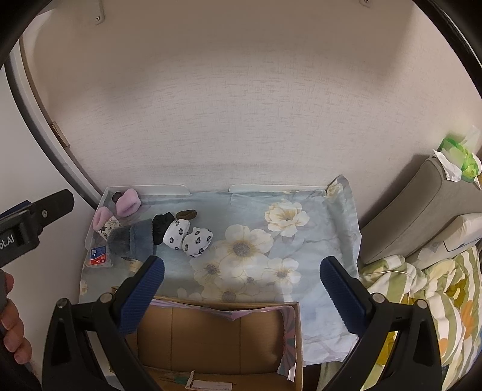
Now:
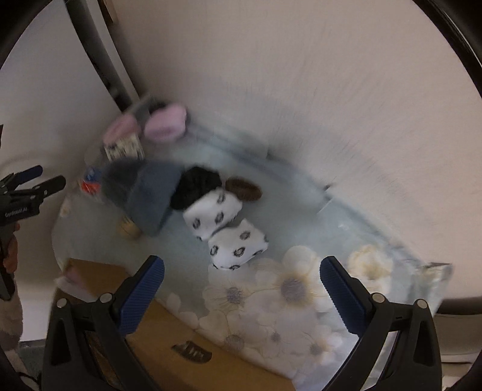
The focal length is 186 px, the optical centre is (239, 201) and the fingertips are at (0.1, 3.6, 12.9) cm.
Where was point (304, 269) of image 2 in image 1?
[239, 236]
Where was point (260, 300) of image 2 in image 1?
[226, 263]
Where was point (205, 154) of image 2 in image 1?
[157, 209]
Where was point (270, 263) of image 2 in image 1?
[219, 243]
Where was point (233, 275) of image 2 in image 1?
[203, 258]
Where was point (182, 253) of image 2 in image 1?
[172, 262]
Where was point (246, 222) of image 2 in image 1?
[195, 228]
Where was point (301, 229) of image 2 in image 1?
[226, 218]
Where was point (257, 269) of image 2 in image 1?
[214, 249]
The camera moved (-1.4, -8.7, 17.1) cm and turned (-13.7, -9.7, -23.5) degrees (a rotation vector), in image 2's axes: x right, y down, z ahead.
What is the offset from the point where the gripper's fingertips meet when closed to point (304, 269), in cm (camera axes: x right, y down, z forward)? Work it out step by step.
Match in image 1: (239, 236)
Lens distortion: too large to triangulate
Estimated depth: about 22.6 cm
Right of the camera: about 8.6 cm
Down from the camera: about 9.2 cm
From the fingertips = (right, down, depth) - fingertips = (8.6, 9.2, 22.6) - (0.1, 3.6, 12.9) = (8.5, 5.6, 9.7) cm
Between the fingers? no
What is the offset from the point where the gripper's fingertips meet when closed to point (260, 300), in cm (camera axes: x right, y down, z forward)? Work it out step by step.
Match in image 1: (226, 263)
Lens distortion: too large to triangulate
Estimated depth: about 21.6 cm
Right of the camera: about 2.7 cm
Down from the camera: about 12.8 cm
From the fingertips = (right, down, depth) - fingertips = (2.7, 12.8, 21.6) - (0.1, 3.6, 12.9) = (2.6, 9.2, 8.7) cm
Between the fingers? no
